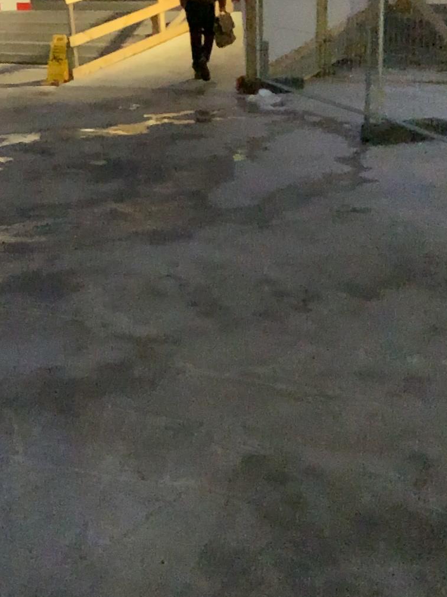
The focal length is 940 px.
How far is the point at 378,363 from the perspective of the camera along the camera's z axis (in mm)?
3612

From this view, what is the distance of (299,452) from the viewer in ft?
9.82

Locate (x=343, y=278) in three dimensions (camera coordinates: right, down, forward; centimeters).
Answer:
(57, -10, 449)

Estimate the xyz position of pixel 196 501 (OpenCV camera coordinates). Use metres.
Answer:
(-0.08, 0.58, 2.74)

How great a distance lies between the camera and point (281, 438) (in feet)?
10.1

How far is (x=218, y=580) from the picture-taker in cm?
239

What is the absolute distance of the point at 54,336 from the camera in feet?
12.7

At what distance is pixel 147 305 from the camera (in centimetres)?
421

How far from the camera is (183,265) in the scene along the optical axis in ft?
15.4

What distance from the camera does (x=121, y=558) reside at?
97.9 inches

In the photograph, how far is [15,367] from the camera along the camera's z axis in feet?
11.8
